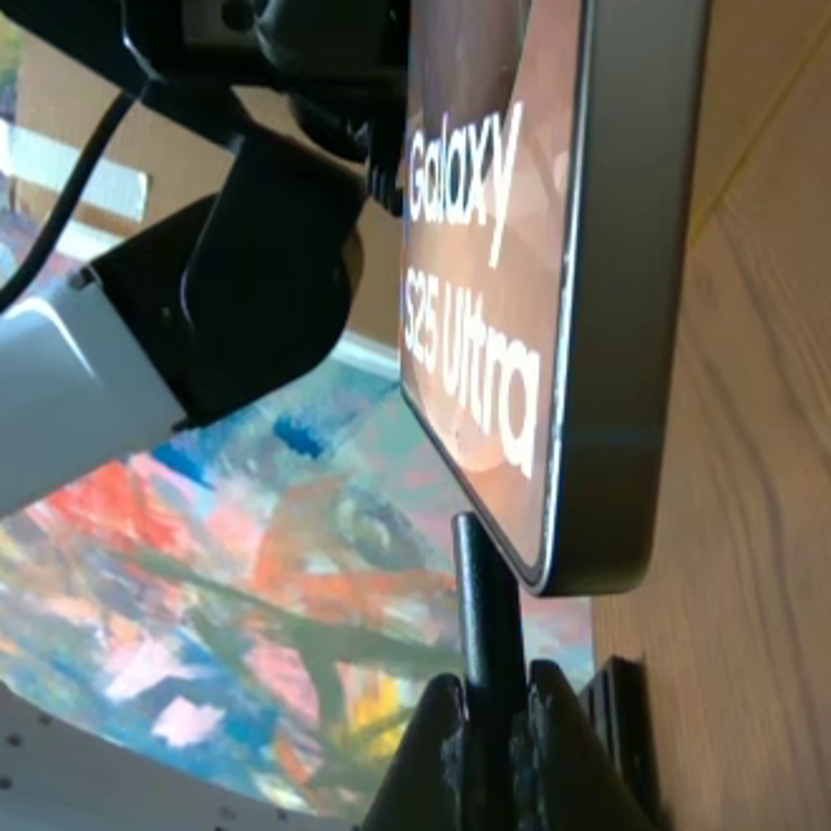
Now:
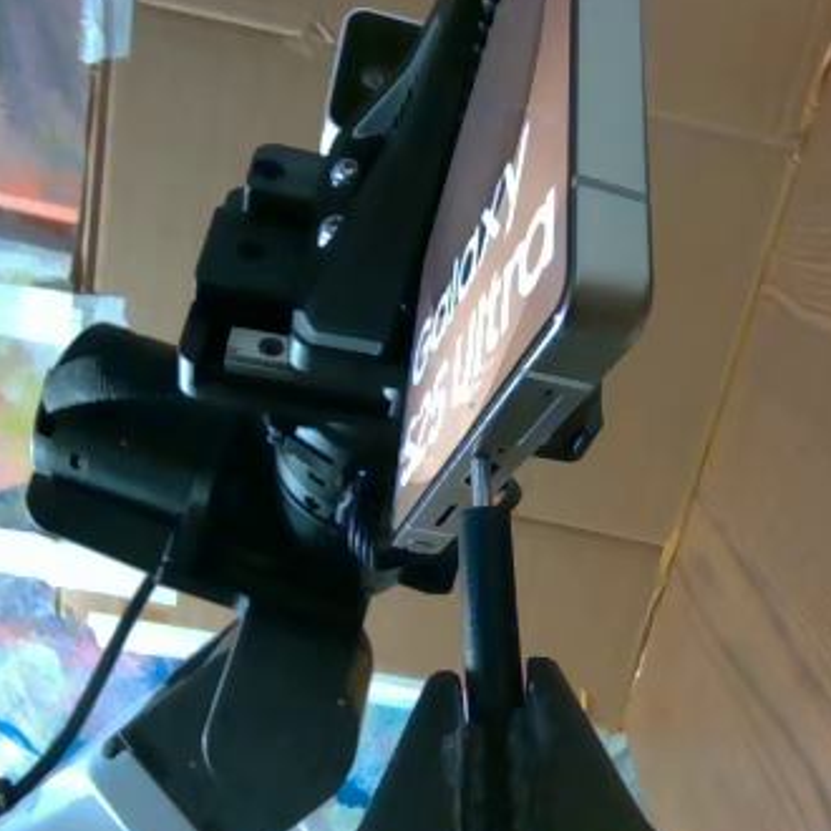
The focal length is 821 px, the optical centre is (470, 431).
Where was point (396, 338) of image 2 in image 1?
moved
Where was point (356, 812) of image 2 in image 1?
[304, 464]
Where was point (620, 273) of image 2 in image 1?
moved
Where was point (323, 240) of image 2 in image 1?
out of view
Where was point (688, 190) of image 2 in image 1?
out of view
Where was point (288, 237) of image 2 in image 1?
moved
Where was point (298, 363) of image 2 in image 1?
moved
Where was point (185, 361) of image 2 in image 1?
moved
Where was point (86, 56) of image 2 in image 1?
out of view
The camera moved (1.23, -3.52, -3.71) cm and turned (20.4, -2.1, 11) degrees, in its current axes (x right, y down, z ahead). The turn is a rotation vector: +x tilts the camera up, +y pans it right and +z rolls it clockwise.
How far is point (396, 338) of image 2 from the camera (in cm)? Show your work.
In image 1: it moved, so can't triangulate
Estimated depth ~ 17.0 cm
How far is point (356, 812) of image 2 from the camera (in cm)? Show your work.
In image 1: (304, 464)
Lens distortion: small
Without the rotation = (304, 464) rotated by (-20.4, 2.1, -11) degrees = (362, 804)
Disparity in y = 804 - 812 = -8 px, too small to triangulate
Estimated depth ~ 90.3 cm
